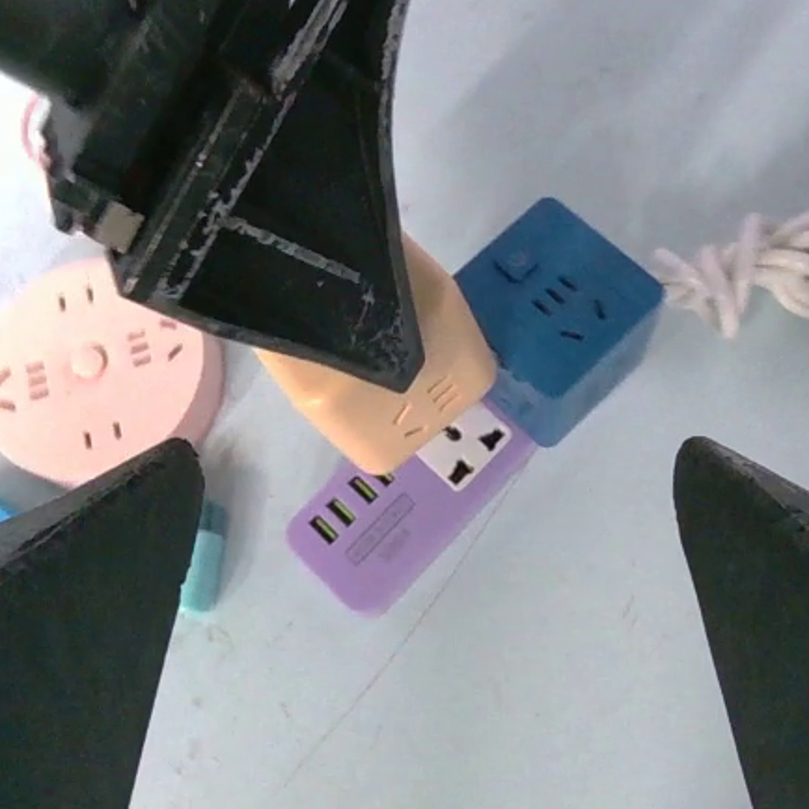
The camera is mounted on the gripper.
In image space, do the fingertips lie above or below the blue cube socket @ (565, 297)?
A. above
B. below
B
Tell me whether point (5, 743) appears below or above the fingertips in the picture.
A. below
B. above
A
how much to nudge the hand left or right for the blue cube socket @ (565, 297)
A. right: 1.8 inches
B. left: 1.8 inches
A
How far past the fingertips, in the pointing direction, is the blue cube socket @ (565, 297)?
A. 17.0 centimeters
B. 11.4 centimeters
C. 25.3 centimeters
B
